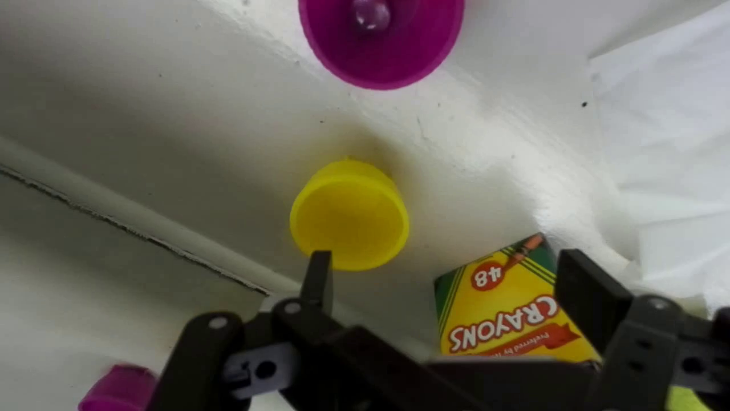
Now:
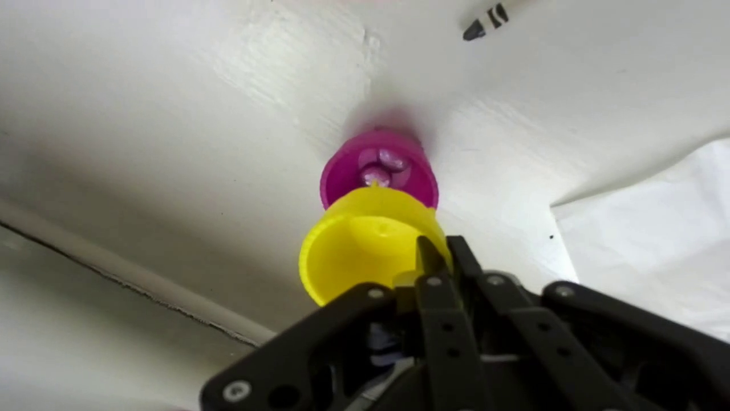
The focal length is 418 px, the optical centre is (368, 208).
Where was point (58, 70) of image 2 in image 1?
out of view
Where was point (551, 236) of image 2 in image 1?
[583, 104]
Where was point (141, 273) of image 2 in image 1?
[54, 171]
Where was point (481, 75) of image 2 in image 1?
out of view
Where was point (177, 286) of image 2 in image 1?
[105, 190]
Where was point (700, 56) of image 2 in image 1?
out of view
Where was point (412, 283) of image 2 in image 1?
on the gripper
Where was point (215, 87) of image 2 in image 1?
out of view
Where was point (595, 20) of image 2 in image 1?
out of view
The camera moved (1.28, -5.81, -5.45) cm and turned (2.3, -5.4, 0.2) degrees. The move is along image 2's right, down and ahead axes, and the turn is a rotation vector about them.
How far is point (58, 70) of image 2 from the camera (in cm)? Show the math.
Match in image 1: out of view, so can't triangulate
Depth ≈ 22.6 cm
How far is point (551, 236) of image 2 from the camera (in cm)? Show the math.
Match in image 1: (583, 104)
Lens distortion: small
Without the rotation = (583, 104) rotated by (-2.3, 5.4, -0.2) degrees = (633, 116)
Disparity in y = 116 - 236 = -120 px
Pixels from centre = 116 - 208 = -92 px
Depth = (focal length * move down - pixels from centre * move ahead) / disparity = (418 * (-5.81) - (-92) * (-5.45)) / (-120) = (-2428.58 - 501.4) / (-120) = -2929.98 / (-120) = 24.4 cm
